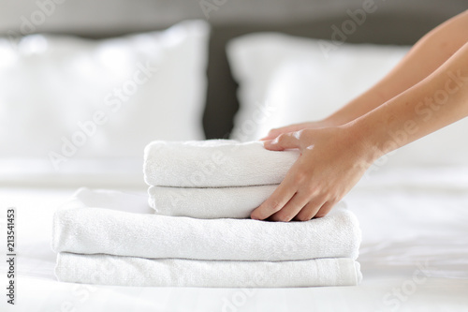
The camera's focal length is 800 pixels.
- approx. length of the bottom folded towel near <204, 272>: 341mm
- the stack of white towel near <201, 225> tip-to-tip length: 340mm
